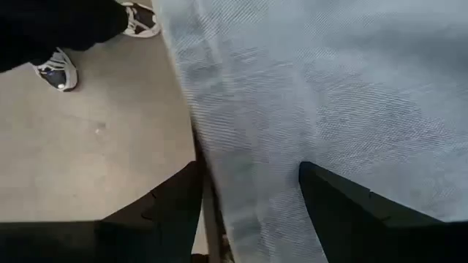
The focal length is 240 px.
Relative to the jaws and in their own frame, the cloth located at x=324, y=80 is 3 centimeters to the right, 4 centimeters up and 2 centimeters forward.
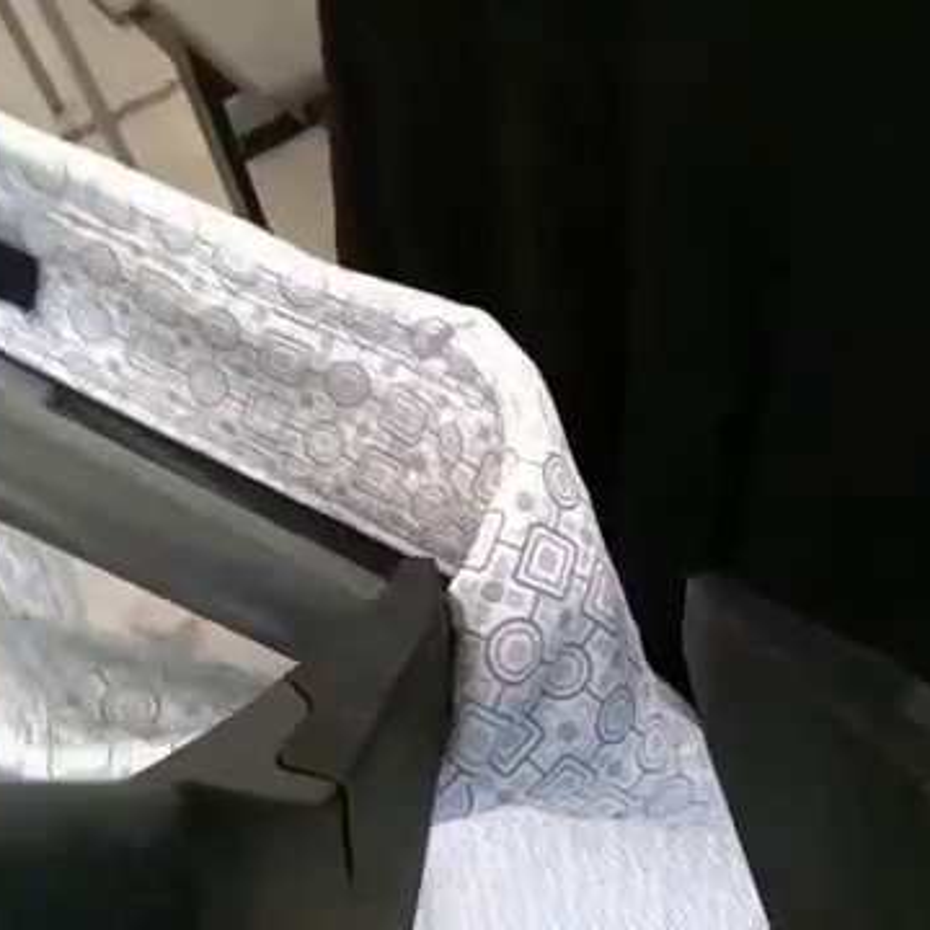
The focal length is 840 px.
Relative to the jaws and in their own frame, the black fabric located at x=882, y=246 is 11 centimeters to the right, 3 centimeters up and 17 centimeters forward.
